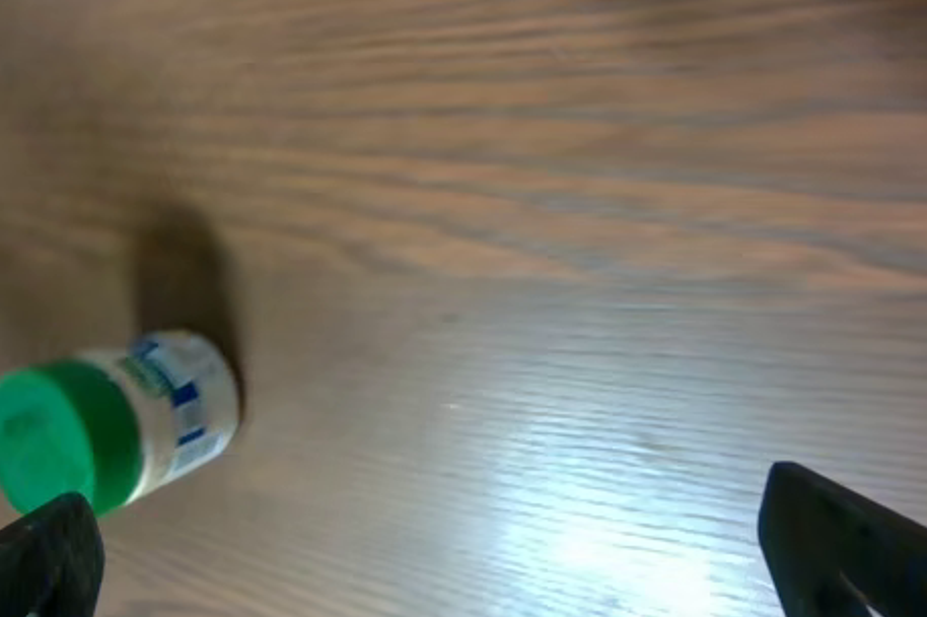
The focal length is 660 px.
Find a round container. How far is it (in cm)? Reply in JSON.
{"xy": [108, 419], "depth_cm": 24.7}
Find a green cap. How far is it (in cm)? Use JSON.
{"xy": [63, 449], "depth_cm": 24.4}
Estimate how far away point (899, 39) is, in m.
0.18
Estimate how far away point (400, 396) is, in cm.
27.2
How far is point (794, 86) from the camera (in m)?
0.19
